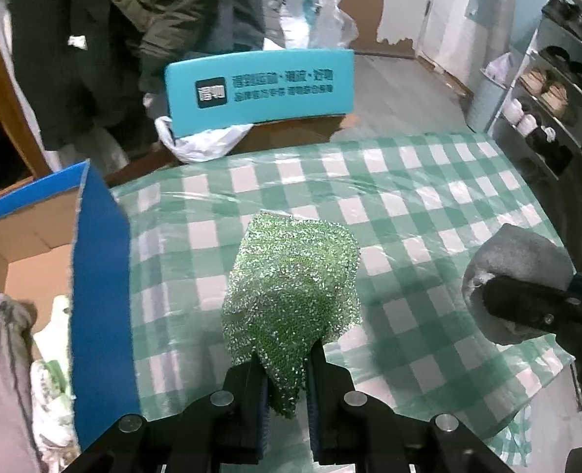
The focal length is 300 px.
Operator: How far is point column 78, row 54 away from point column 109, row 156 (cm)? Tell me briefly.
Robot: ~36.6 centimeters
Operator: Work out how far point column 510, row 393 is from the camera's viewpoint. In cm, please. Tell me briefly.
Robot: Close to 21.6 centimeters.
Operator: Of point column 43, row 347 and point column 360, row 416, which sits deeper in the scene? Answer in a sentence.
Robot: It would be point column 43, row 347.
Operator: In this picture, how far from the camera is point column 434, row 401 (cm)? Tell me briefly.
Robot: About 22.5 centimeters from the camera.
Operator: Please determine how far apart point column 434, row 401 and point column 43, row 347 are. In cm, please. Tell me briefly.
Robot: About 40.2 centimeters.
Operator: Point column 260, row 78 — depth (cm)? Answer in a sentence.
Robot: The camera is 45.9 centimeters from point column 260, row 78.
